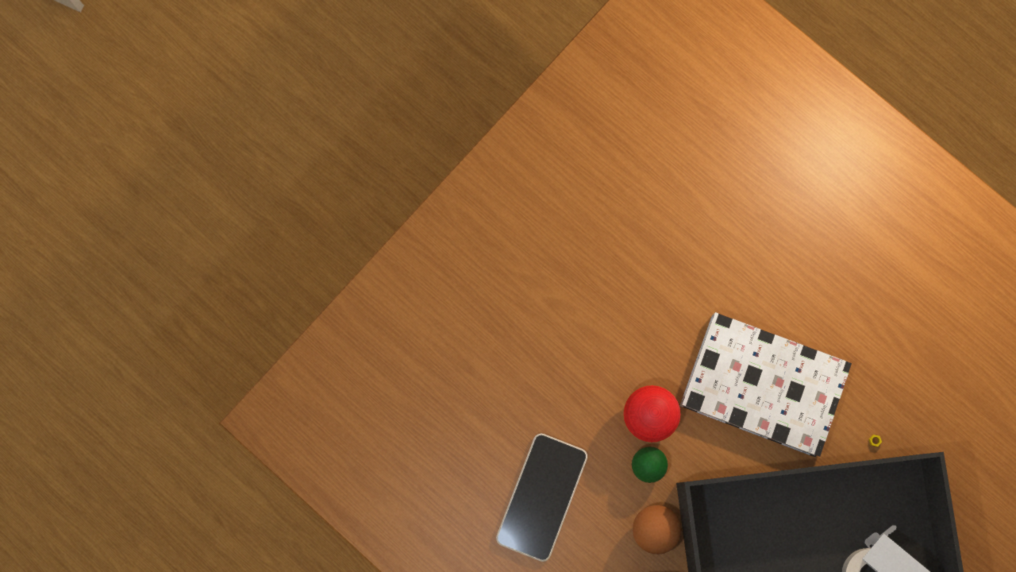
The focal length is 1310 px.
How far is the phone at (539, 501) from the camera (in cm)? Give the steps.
Real size ~ 13.9 cm
Endpoints: (520, 552), (563, 442)
Apparent size = sqrt((563 - 520)**2 + (552 - 442)**2) = 118 px
Distance from the camera = focal length * real size / apparent size = 1310 * 13.9 / 118 = 154.3 cm
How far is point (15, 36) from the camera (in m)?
2.354
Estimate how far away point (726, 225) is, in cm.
162.6
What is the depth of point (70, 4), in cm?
233.2
